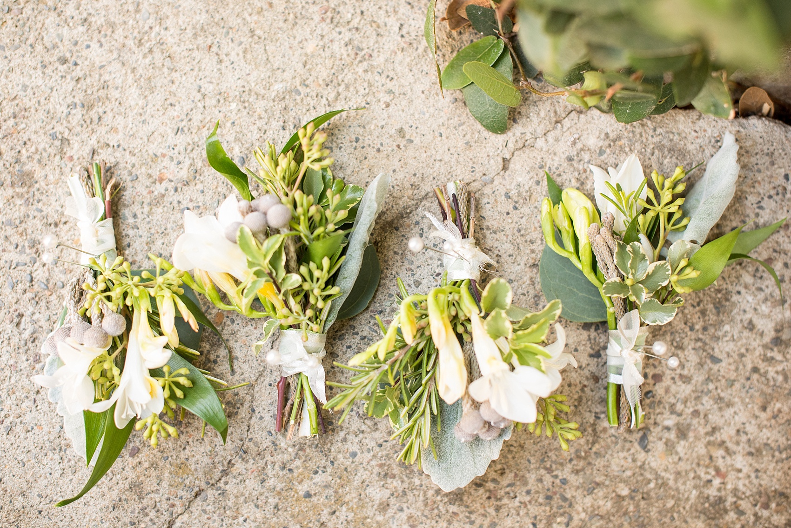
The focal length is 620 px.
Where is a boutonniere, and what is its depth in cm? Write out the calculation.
Position in the image: (123, 341)
Endpoints: (94, 163), (153, 446)
Size in the image = √((153 - 94)² + (446 - 163)²) = 289 px
Real size ≈ 11.5 cm
Depth = focal length × real size / size in the image = 620 × 11.5 / 289 = 24.7 cm
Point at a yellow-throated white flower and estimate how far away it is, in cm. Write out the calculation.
Position in the image: (506, 380)
Endpoints: (472, 317), (535, 420)
Size in the image = √((535 - 472)² + (420 - 317)²) = 121 px
Real size ≈ 4.1 cm
Depth = focal length × real size / size in the image = 620 × 4.1 / 121 = 21.0 cm
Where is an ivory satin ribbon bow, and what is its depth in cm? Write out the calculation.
Position in the image: (627, 357)
Endpoints: (627, 313), (632, 426)
Size in the image = √((632 - 627)² + (426 - 313)²) = 113 px
Real size ≈ 4.6 cm
Depth = focal length × real size / size in the image = 620 × 4.6 / 113 = 25.2 cm
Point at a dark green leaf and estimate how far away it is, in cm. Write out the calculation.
Position in the image: (106, 454)
Endpoints: (60, 506), (174, 354)
Size in the image = √((174 - 60)² + (506 - 354)²) = 190 px
Real size ≈ 7.8 cm
Depth = focal length × real size / size in the image = 620 × 7.8 / 190 = 25.5 cm
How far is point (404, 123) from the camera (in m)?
0.28
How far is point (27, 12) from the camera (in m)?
0.29
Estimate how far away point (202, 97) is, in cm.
28.0
